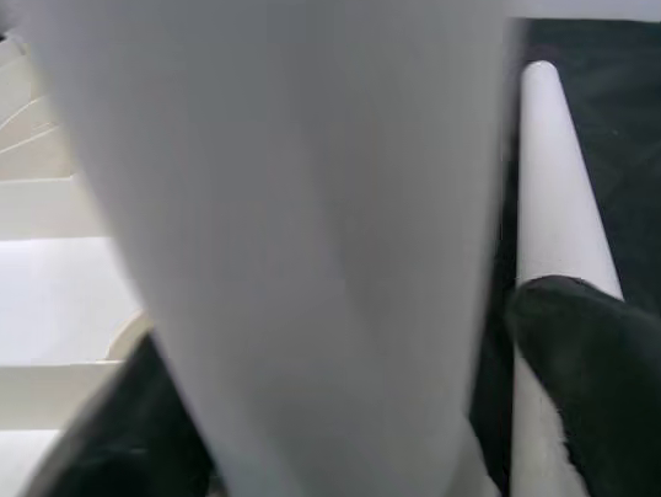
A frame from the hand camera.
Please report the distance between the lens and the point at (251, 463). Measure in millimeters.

About 63 millimeters

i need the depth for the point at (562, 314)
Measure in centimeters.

About 7.7 centimeters

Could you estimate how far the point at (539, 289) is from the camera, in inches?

About 3.5 inches

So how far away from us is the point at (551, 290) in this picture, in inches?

About 3.4 inches

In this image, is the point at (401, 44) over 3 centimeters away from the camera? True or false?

True

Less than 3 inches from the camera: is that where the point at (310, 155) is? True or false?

True

